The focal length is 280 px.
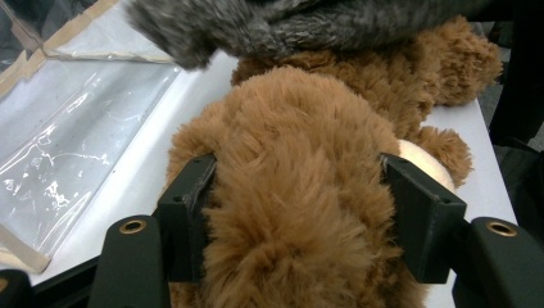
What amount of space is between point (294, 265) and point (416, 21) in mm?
125

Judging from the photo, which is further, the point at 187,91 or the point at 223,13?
the point at 187,91

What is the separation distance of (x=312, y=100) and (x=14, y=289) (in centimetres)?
8.6

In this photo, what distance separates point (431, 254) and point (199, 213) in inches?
2.44

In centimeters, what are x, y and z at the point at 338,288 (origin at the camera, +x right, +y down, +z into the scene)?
(1.8, 3.6, 7.4)

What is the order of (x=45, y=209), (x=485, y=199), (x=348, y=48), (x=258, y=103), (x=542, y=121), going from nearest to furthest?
(x=258, y=103), (x=348, y=48), (x=485, y=199), (x=45, y=209), (x=542, y=121)

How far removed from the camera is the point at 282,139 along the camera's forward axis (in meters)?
0.09

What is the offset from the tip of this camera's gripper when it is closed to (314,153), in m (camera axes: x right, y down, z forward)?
(0.003, -0.008, -0.030)

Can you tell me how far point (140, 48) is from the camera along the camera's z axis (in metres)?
0.34

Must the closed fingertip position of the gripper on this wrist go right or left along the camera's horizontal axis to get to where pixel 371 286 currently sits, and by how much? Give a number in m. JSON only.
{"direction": "right", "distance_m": 0.019}

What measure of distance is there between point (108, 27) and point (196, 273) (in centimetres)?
43.9

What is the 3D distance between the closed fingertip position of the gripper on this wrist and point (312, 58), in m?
0.06

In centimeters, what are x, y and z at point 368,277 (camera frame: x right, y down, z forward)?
(2.8, 3.6, 8.1)

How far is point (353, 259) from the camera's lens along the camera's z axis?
0.08m

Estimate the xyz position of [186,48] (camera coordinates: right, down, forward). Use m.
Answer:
(-0.031, -0.039, 0.102)

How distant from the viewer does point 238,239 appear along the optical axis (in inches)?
2.91

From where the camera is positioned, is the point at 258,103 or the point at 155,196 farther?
the point at 155,196

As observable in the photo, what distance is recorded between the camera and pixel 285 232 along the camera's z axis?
0.07 m

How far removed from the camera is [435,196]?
71 mm

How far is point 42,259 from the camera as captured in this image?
190 millimetres

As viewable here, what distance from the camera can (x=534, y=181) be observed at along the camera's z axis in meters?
0.27

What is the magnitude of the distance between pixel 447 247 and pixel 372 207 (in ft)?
0.07

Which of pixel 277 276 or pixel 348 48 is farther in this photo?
pixel 348 48

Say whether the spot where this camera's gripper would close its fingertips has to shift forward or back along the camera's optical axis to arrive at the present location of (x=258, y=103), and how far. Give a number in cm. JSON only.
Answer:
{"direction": "back", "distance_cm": 2.0}

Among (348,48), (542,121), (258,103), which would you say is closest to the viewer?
(258,103)

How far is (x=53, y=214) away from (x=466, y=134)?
1.110 feet

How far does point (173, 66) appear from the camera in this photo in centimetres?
32.7
